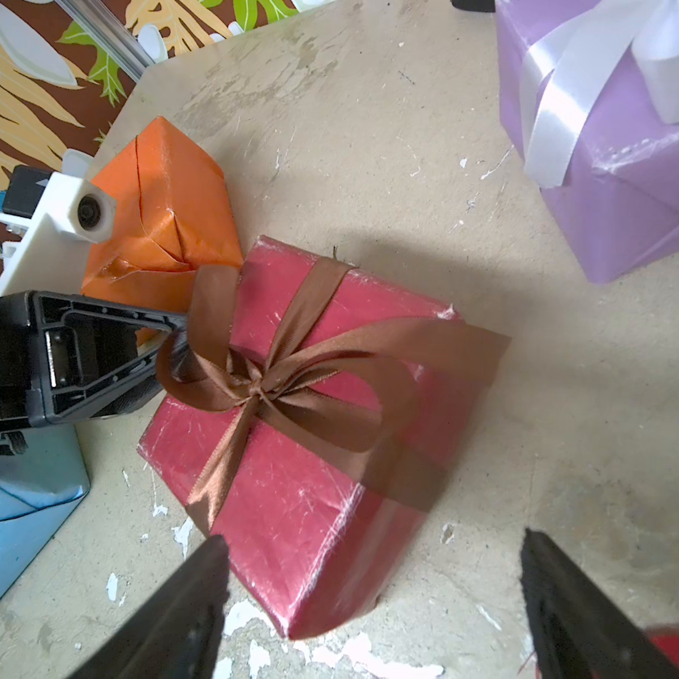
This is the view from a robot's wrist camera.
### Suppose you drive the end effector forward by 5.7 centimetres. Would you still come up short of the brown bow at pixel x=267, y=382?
Yep.

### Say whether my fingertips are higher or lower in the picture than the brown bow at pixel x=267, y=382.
Lower.

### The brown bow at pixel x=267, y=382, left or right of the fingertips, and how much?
Left: 4.6 centimetres.

